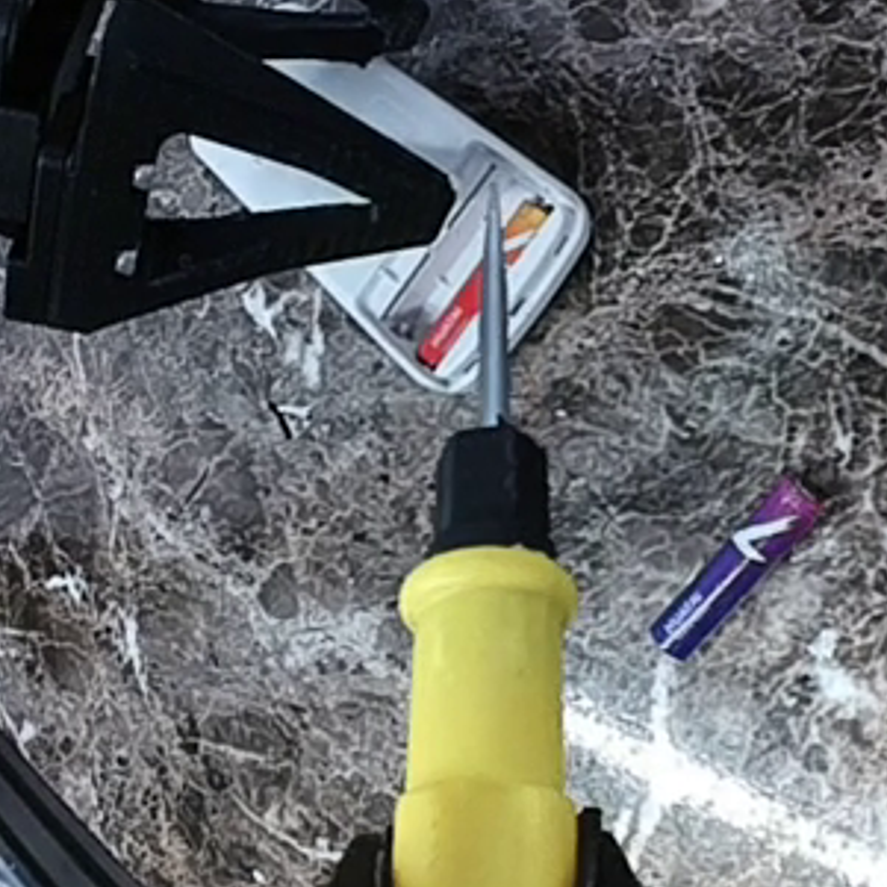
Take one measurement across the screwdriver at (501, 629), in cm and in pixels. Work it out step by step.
Real size ≈ 1.5 cm
Edges: (411, 629), (564, 629)
Size in pixels = 564 - 411 = 153 px
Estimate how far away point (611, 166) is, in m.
0.223
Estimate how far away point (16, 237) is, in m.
0.174
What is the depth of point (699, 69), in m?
0.211
